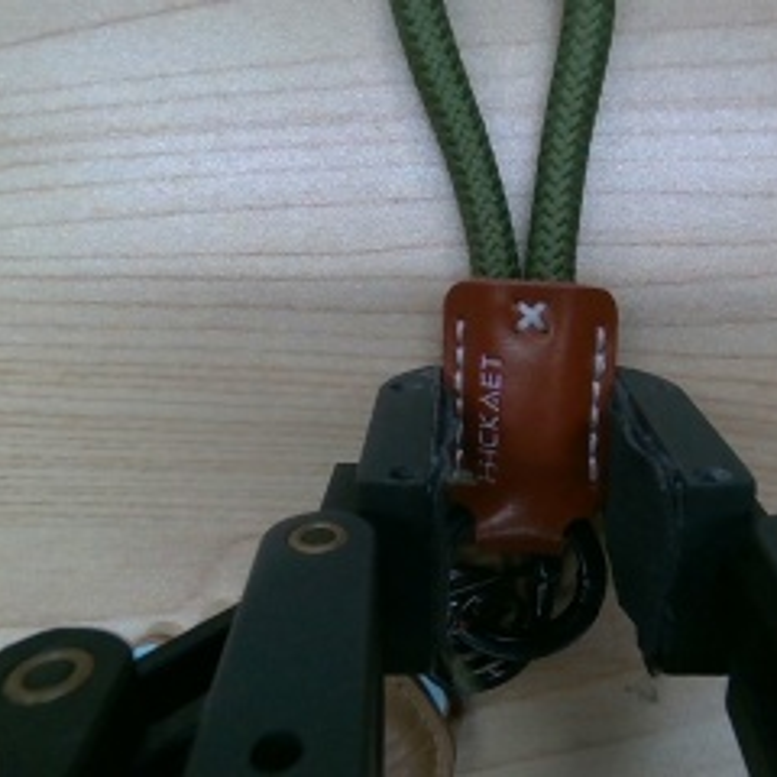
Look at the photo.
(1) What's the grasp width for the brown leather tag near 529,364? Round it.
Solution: about 2cm
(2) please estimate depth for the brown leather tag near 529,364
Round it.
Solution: about 8cm
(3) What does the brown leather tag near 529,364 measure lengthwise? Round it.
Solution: about 3cm
